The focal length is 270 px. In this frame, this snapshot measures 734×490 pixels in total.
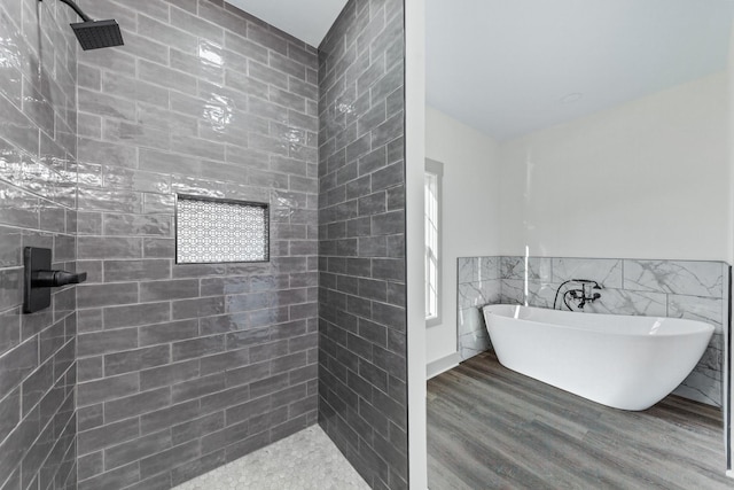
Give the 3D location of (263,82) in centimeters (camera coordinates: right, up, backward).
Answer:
(-69, 109, -179)

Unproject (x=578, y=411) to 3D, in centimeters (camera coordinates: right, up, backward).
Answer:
(164, -129, -207)

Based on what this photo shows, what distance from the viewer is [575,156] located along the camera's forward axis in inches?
112

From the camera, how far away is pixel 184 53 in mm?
1536

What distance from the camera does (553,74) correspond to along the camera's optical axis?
2217 mm

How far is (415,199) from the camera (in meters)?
1.32

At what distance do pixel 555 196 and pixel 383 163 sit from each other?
2.59m

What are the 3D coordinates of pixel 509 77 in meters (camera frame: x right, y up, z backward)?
(1.23, 1.44, -2.29)

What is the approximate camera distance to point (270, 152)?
1808 mm

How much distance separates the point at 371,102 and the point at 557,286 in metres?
3.00

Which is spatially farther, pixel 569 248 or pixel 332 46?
pixel 569 248

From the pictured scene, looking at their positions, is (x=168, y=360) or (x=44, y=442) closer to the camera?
(x=44, y=442)

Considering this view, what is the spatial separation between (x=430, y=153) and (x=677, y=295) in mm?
2527

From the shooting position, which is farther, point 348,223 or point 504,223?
point 504,223

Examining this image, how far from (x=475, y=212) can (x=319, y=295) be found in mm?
2198

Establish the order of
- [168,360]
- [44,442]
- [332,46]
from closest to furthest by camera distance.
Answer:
[44,442] → [168,360] → [332,46]

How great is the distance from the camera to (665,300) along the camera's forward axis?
2.39 m

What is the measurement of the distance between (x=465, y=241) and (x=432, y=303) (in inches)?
32.9

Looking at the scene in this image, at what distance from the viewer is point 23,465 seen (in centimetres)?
80

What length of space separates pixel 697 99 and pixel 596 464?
2752 mm

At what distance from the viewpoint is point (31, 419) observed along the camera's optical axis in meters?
0.85

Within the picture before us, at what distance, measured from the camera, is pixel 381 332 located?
1.44m

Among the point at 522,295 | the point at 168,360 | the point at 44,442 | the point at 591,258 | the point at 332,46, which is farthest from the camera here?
the point at 522,295
